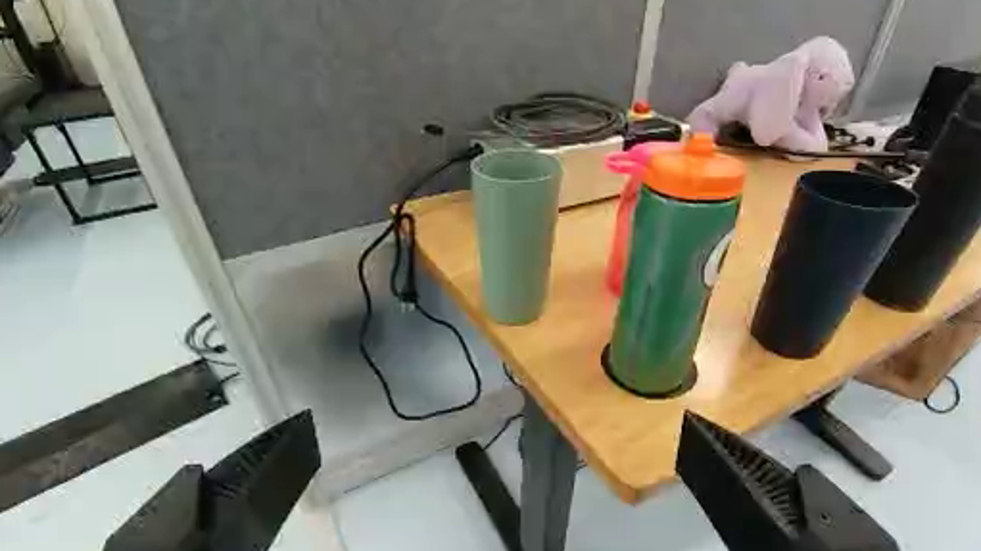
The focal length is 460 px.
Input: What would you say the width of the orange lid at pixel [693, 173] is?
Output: From the image, the width of the orange lid at pixel [693, 173] is estimated at 6.3 cm.
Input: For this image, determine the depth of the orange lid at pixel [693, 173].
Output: The camera sees the orange lid at pixel [693, 173] at a depth of 30.4 cm.
